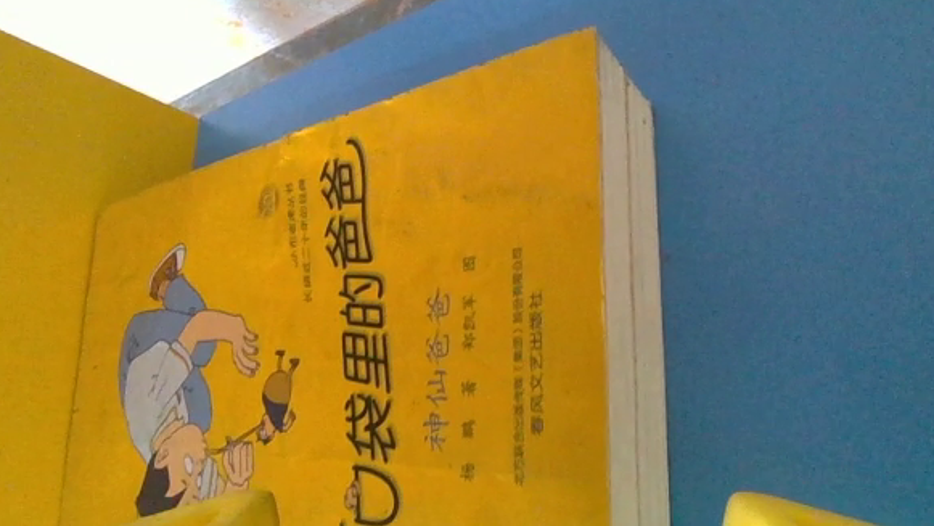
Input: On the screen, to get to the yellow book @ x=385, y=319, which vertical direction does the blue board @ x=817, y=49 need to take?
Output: Down.
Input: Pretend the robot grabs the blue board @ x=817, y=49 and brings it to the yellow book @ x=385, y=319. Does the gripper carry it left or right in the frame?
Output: Left.
